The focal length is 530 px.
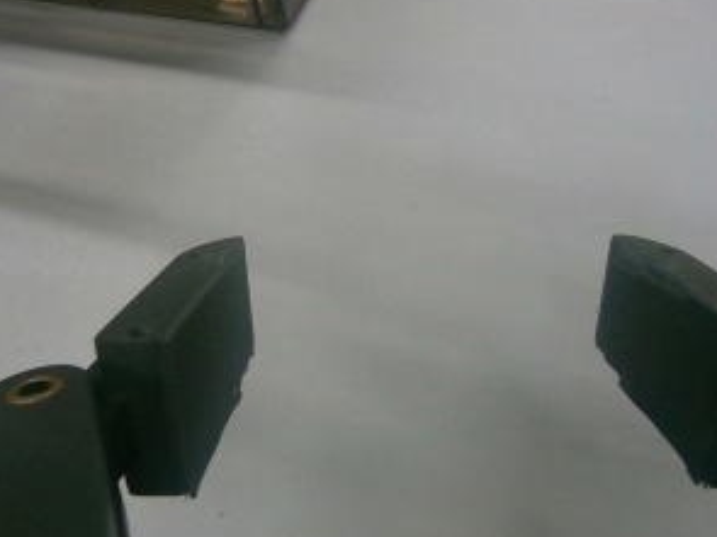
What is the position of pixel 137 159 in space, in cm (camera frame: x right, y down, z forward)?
(-7.1, -3.5, 17.5)

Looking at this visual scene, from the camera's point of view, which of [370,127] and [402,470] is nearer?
[402,470]

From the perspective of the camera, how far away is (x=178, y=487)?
71mm

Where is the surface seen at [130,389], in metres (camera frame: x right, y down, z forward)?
(-0.029, 0.016, 0.069)

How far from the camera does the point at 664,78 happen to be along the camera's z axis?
17.0 cm

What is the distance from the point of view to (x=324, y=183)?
162 millimetres

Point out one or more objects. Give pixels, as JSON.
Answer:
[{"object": "box", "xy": [236, 1]}]

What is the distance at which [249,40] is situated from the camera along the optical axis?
0.655 ft

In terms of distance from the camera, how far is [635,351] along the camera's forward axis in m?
0.085

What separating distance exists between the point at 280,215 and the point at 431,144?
0.052 m

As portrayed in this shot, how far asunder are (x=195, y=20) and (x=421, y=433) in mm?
176

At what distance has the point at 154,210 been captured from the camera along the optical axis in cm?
16.3

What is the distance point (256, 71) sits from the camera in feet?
0.624

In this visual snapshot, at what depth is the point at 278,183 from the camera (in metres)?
0.164

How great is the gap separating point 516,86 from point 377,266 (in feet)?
0.269

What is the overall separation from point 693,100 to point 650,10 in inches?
1.83

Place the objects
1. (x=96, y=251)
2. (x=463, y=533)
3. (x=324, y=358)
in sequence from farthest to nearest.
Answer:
(x=96, y=251), (x=324, y=358), (x=463, y=533)

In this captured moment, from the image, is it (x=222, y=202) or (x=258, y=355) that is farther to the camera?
(x=222, y=202)
